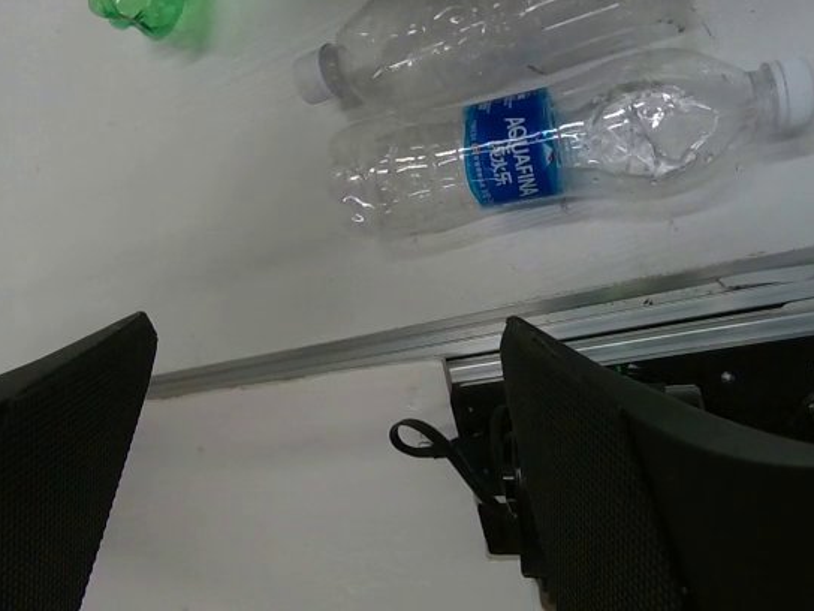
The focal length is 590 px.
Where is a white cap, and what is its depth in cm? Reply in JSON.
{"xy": [793, 75], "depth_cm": 24.6}
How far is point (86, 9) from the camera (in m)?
0.479
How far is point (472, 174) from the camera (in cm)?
29.5
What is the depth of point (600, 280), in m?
0.326
